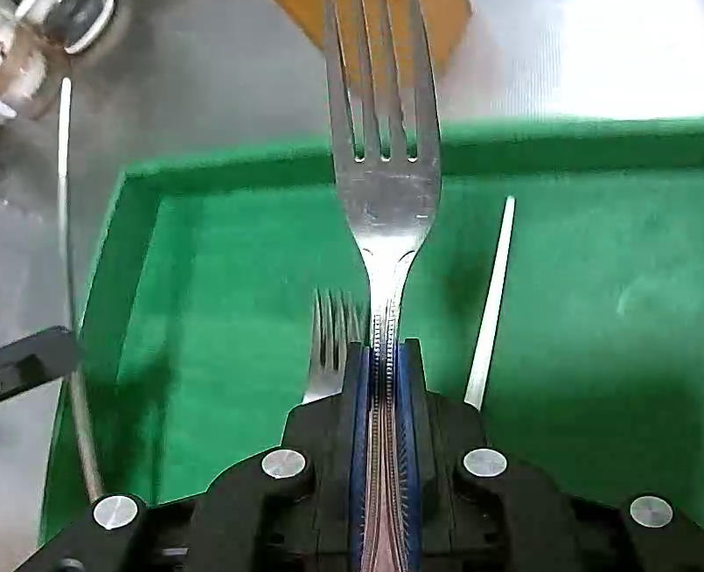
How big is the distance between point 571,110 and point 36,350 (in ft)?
0.799

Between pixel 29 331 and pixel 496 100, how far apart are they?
375 millimetres

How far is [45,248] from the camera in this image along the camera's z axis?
15.52 inches

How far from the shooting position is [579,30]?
219 mm

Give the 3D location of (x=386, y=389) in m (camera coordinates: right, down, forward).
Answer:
(0.007, 0.023, 0.120)

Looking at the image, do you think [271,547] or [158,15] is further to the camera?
[158,15]

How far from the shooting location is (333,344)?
215 millimetres

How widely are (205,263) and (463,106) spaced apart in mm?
152

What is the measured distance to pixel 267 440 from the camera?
0.225m

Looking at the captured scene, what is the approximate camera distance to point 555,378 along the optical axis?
0.577 ft

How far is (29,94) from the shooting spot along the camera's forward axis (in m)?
0.483

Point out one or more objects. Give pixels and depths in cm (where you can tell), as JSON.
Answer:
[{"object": "slim pale utensil", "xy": [491, 301], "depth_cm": 19.3}, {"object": "fork", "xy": [383, 142]}, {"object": "tray", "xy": [640, 310], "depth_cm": 16.7}]

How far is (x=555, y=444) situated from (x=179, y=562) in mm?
137

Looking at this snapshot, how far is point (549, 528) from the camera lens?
0.067 m

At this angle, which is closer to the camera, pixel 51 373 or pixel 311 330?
pixel 51 373

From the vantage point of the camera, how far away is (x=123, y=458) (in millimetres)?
265

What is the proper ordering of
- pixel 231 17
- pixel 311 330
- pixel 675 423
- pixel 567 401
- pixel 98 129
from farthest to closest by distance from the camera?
1. pixel 98 129
2. pixel 231 17
3. pixel 311 330
4. pixel 567 401
5. pixel 675 423

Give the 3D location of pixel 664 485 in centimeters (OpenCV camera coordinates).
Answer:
(10.0, 6.8, 14.6)
